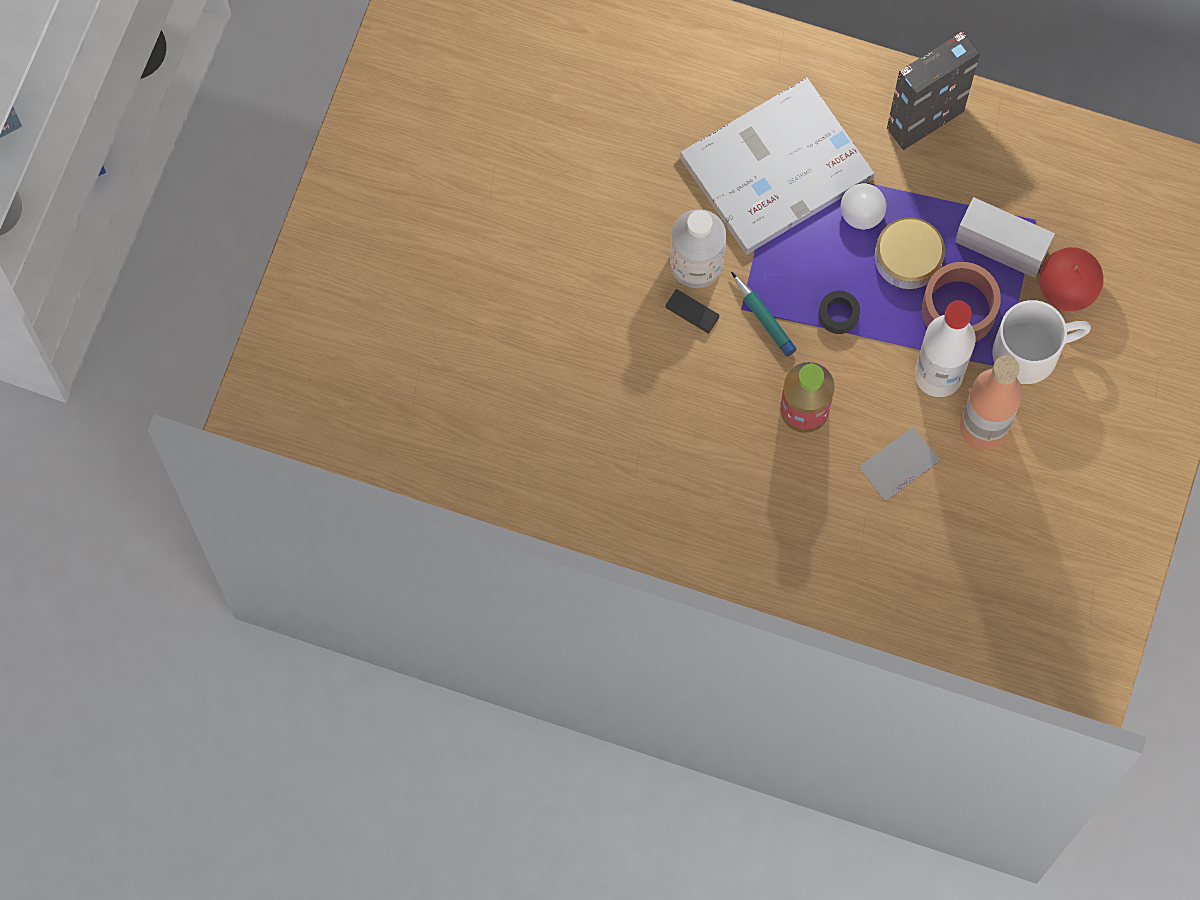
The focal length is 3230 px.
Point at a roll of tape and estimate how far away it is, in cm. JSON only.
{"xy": [845, 300], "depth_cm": 399.1}
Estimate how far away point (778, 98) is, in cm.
406.4
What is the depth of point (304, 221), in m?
4.04
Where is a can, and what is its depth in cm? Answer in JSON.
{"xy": [909, 252], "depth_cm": 398.7}
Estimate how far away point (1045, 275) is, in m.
3.96
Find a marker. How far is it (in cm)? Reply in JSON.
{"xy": [766, 318], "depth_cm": 398.1}
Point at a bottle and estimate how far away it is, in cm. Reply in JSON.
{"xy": [697, 248], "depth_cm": 390.8}
